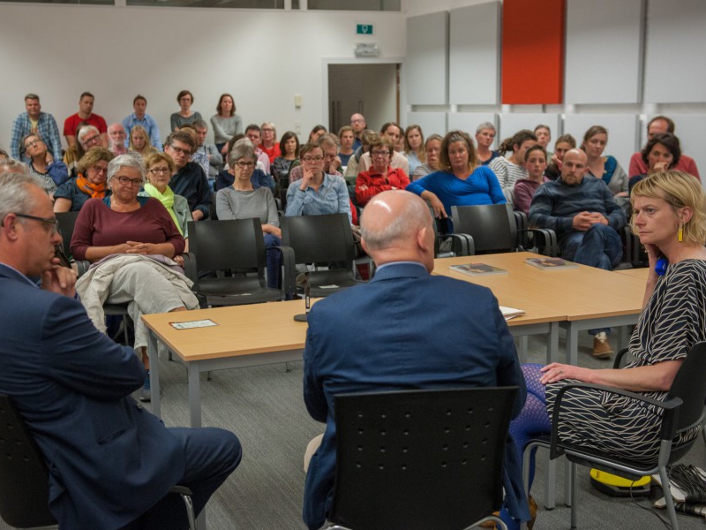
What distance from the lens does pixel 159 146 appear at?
12.5m

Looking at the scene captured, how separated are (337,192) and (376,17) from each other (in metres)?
8.27

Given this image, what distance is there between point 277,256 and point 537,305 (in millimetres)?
2774

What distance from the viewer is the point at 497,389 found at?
6.48ft

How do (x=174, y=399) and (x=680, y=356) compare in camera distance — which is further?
(x=174, y=399)

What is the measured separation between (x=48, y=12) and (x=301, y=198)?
7.53 meters

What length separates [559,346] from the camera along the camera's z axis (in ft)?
19.1

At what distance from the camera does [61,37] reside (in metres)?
12.0

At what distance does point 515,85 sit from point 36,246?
9935 mm

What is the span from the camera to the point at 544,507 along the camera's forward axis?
339 centimetres

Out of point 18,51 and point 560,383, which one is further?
point 18,51

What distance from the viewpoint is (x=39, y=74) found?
1196 centimetres

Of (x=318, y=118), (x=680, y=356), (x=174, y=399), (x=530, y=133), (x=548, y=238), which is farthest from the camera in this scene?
(x=318, y=118)

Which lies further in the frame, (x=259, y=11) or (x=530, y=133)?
(x=259, y=11)

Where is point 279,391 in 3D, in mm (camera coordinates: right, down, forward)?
(-435, 748, 4882)

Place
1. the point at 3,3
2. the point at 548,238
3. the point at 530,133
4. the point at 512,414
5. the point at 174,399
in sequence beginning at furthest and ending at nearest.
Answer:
the point at 3,3 > the point at 530,133 > the point at 548,238 > the point at 174,399 > the point at 512,414

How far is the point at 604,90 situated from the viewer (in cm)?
979

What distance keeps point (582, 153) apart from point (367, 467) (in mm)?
4622

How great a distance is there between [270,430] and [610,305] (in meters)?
1.81

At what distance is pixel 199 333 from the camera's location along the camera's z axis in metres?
3.19

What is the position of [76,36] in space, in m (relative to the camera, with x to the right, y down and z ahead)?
(-4.06, -3.35, 12.07)

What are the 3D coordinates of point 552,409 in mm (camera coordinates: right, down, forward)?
(670, 484, 2793)

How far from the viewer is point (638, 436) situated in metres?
2.65
